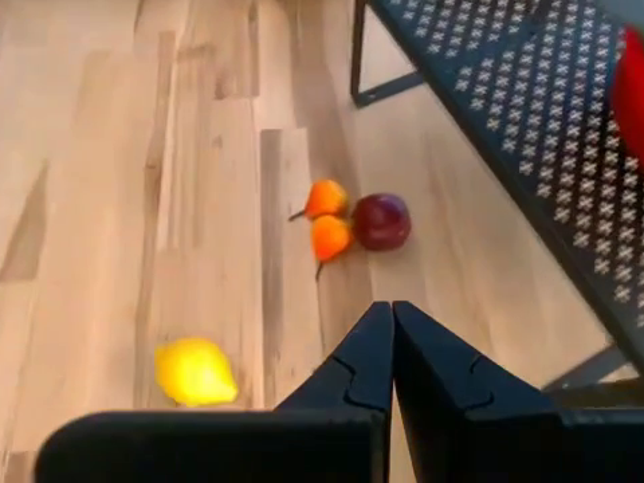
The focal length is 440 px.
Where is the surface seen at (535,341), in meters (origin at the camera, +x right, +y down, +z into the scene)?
(0.166, 0.078, 0.324)

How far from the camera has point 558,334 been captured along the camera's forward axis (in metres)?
0.325

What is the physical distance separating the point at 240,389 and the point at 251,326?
47 mm

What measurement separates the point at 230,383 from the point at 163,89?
296 millimetres

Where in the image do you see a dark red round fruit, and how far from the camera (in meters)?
(383, 220), 0.328 meters

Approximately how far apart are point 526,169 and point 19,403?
0.380 meters

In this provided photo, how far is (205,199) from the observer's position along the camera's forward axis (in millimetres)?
388

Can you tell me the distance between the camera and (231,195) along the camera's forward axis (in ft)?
1.273

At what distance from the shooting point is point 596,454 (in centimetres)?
3.4

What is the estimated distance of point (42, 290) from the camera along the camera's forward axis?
363mm

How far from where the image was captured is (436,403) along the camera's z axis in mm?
67

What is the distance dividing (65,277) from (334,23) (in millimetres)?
356

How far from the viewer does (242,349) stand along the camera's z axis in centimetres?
33.6

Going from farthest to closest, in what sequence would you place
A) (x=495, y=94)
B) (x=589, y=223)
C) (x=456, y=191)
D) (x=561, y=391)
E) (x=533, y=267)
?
(x=456, y=191) → (x=533, y=267) → (x=561, y=391) → (x=495, y=94) → (x=589, y=223)

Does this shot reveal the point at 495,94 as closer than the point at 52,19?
Yes

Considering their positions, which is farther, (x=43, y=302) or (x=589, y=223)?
(x=43, y=302)

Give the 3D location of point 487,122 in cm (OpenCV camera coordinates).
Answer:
(9.5, -6.8, 24.1)

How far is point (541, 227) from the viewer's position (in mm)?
219
